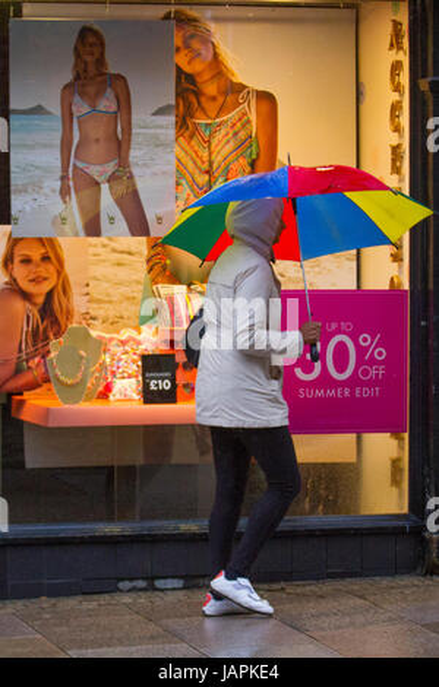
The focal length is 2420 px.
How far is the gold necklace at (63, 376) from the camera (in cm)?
1390.6
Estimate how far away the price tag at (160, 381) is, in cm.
1410.2
